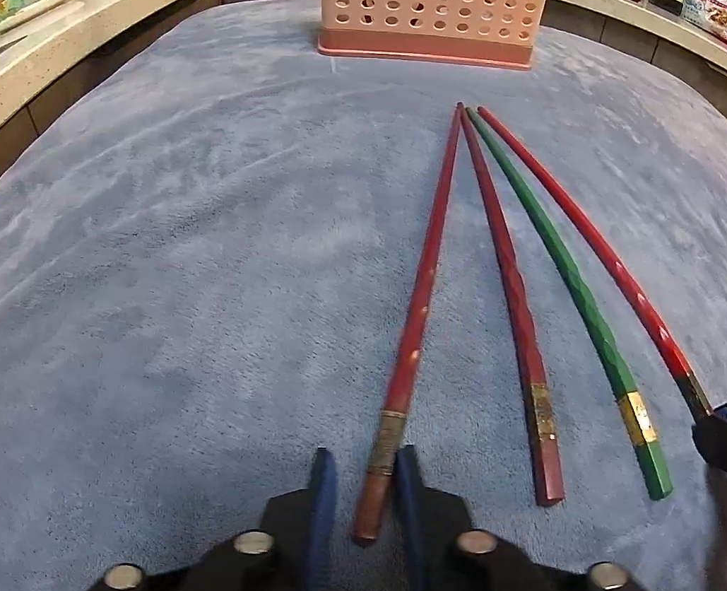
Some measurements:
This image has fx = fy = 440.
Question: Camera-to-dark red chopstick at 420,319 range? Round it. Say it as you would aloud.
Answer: Fifteen centimetres

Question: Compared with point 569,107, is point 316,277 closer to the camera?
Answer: Yes

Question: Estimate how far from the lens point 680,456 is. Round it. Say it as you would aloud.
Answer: Twelve centimetres

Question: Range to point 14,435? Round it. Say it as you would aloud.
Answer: Eleven centimetres

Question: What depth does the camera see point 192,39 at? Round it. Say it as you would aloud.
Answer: Thirty-six centimetres

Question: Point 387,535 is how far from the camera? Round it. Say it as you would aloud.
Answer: Eleven centimetres

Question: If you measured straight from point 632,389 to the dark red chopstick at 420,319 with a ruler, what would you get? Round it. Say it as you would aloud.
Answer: Eight centimetres

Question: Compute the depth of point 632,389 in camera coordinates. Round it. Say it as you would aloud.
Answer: Thirteen centimetres

